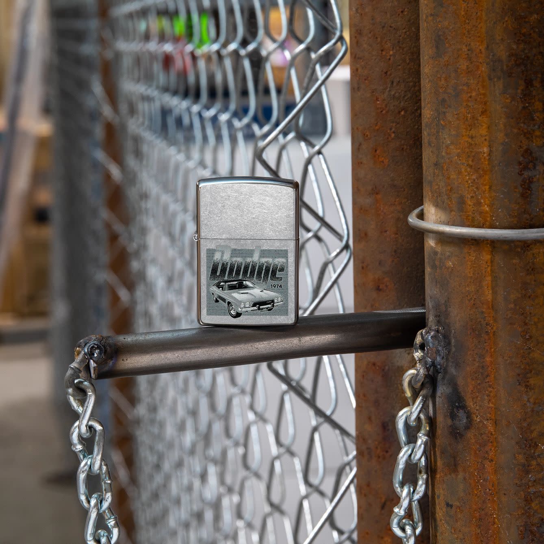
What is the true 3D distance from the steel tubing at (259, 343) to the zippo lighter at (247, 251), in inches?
1.4 in
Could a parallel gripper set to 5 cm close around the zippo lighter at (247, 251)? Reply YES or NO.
YES
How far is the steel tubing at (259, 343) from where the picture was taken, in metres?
0.415 m
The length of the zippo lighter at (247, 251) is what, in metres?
0.056 m
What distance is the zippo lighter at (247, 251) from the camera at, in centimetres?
41.8 cm
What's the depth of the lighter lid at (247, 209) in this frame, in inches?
16.4 in
